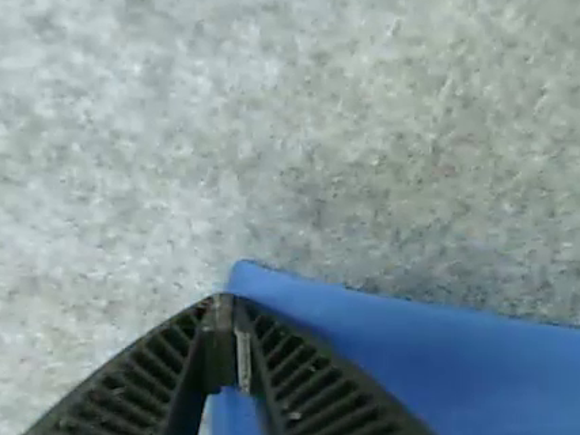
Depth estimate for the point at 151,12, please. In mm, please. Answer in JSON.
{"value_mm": 107}
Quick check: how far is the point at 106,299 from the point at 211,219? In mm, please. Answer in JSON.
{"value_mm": 27}
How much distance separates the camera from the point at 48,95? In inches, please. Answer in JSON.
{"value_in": 4.3}
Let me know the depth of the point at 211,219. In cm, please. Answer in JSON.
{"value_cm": 12.1}
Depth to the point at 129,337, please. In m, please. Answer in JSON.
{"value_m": 0.128}
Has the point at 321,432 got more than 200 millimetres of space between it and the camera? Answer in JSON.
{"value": false}
